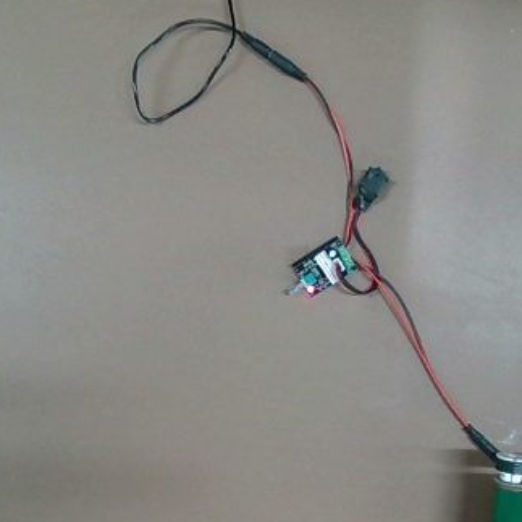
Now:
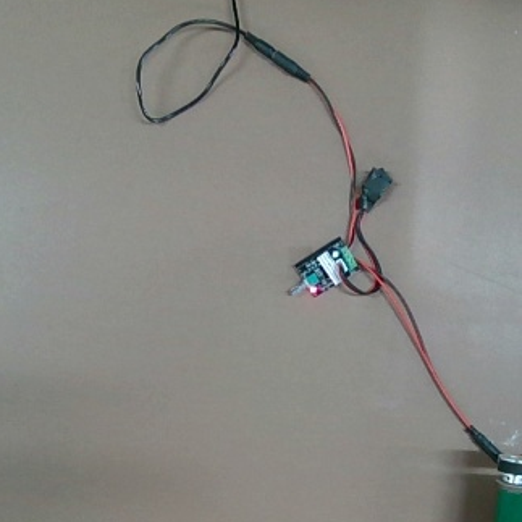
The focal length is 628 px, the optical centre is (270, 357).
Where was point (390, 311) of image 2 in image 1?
[387, 310]
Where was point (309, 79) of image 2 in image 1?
[306, 79]
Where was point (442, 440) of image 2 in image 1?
[439, 439]
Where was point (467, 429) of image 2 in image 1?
[465, 428]
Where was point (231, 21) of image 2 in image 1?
[228, 21]
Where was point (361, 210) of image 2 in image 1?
[358, 210]
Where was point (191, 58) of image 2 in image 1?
[187, 58]
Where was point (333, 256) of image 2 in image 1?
[330, 255]
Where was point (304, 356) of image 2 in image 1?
[302, 355]
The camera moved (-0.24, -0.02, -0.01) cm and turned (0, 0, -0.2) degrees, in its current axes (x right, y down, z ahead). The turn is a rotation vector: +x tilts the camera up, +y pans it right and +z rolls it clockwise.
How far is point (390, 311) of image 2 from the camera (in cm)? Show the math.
In image 1: (387, 310)
Lens distortion: small
Without the rotation = (387, 310) rotated by (0, 0, 0.2) degrees = (387, 310)
Shift in x = 387 - 390 = -3 px, too small to triangulate
Depth ≈ 58.1 cm
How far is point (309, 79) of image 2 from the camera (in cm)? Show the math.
In image 1: (306, 79)
Lens distortion: small
Without the rotation = (306, 79) rotated by (0, 0, 0.2) degrees = (307, 79)
Shift in x = 307 - 309 = -2 px, too small to triangulate
Depth ≈ 56.2 cm
